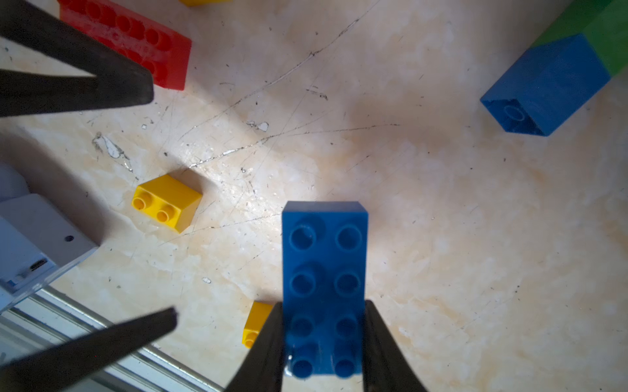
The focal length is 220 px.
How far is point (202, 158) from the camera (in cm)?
16.8
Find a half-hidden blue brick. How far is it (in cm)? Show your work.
Pixel: (559, 74)
Edges: (521, 57), (572, 113)
Size in pixels = sqrt((572 - 521)^2 + (113 - 57)^2) = 76 px
Physical size ≈ 4.4 cm
Distance from the camera = focal length * physical size / size in pixels = 220 * 4.4 / 76 = 12.7 cm
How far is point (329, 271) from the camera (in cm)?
8.2
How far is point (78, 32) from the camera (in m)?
0.07
